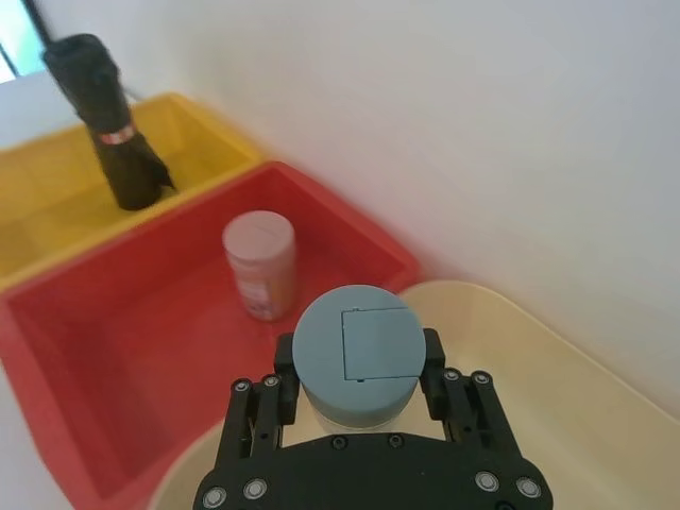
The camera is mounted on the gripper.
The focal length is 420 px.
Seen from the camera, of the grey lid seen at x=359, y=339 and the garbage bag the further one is the garbage bag.
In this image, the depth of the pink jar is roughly 0.28 m.
